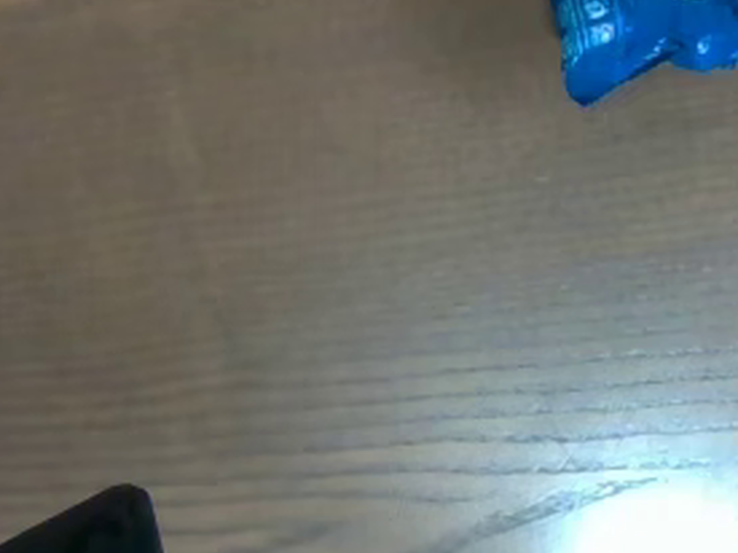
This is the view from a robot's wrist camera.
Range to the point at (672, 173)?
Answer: 255 mm
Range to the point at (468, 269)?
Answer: 275 mm
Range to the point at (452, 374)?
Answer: 280 mm
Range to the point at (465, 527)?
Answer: 285 mm
